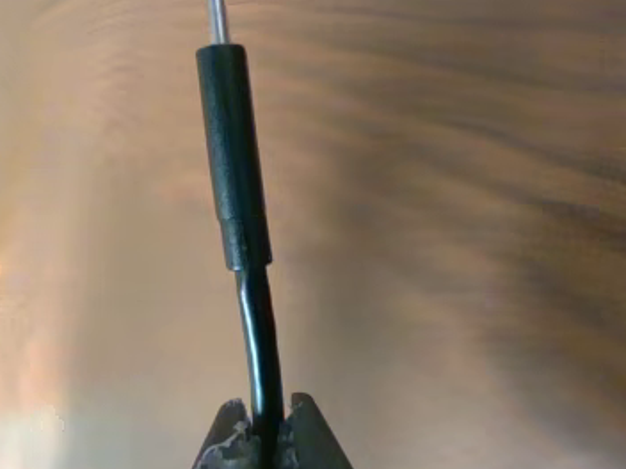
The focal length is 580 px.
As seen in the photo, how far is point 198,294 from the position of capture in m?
0.25

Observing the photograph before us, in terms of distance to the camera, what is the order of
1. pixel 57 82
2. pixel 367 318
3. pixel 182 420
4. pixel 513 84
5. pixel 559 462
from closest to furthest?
pixel 559 462 → pixel 513 84 → pixel 367 318 → pixel 182 420 → pixel 57 82

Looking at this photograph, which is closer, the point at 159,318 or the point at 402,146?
the point at 402,146

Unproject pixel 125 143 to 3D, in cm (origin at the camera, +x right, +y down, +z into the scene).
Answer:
(-12.7, -6.2, 38.0)

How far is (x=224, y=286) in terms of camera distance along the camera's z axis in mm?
229

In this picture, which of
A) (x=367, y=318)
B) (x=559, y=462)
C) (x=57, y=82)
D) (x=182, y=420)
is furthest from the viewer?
(x=57, y=82)

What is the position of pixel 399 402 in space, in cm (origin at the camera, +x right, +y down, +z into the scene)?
(2.1, 4.1, 14.5)

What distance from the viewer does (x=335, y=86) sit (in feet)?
0.63

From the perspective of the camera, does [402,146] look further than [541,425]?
Yes

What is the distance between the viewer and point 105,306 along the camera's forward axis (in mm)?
350

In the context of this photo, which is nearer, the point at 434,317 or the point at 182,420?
the point at 434,317

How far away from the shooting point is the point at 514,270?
0.13 meters

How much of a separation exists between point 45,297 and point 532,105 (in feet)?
1.58

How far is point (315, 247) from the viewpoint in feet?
0.61

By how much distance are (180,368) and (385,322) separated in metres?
0.13

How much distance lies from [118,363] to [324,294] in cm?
18.4

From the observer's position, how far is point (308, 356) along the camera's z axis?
17.7cm

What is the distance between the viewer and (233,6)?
0.890ft

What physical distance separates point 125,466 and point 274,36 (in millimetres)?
216

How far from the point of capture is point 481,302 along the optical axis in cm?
13.1

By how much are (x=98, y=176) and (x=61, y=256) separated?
100mm

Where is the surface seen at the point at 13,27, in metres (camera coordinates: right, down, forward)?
(-0.386, -0.268, 0.706)

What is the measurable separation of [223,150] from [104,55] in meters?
0.45
